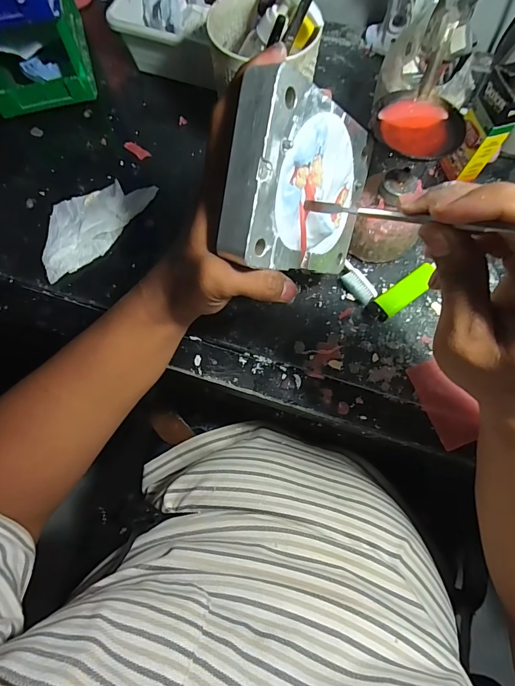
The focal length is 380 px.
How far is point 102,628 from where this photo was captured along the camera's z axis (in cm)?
20.8

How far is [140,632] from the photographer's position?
0.695 ft

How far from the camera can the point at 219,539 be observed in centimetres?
30.8

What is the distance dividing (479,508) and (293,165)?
0.964 ft

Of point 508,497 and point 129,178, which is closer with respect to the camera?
point 508,497

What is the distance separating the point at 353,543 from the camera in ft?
1.053

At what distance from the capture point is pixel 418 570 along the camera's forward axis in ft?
1.097

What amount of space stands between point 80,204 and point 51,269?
79mm

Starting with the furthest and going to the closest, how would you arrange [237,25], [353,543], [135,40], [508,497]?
[135,40], [237,25], [353,543], [508,497]

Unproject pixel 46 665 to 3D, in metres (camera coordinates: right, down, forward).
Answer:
(-0.099, 0.152, 0.176)

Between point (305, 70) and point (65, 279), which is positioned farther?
point (65, 279)

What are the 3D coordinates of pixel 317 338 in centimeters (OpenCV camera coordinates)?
(5.6, -0.4, 34.6)

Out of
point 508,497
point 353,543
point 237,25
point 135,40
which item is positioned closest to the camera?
point 508,497

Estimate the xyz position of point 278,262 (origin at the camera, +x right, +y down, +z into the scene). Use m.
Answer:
(0.014, -0.054, 0.252)

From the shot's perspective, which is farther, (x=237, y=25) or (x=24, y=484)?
(x=237, y=25)

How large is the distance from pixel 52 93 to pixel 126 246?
192mm

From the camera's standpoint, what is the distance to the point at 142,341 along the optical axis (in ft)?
0.935

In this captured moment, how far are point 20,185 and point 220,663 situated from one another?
0.460 meters

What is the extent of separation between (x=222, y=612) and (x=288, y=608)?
0.152ft

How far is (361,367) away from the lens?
33.8 centimetres

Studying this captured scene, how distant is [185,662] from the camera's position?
8.00 inches

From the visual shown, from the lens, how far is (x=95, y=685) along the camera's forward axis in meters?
0.175

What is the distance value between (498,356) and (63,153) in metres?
0.459
